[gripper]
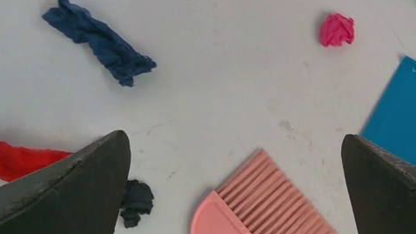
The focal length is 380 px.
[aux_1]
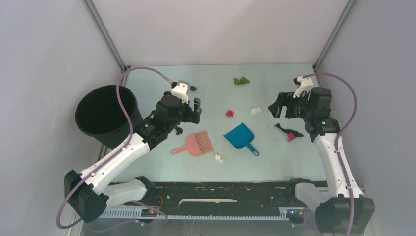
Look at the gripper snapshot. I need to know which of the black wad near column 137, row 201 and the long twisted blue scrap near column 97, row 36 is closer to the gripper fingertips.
The black wad sits closer.
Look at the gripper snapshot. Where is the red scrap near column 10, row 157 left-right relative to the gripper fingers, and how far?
20.2 cm to the left, more or less.
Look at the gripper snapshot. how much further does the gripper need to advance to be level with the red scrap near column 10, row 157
The red scrap near column 10, row 157 is 9.1 cm ahead.
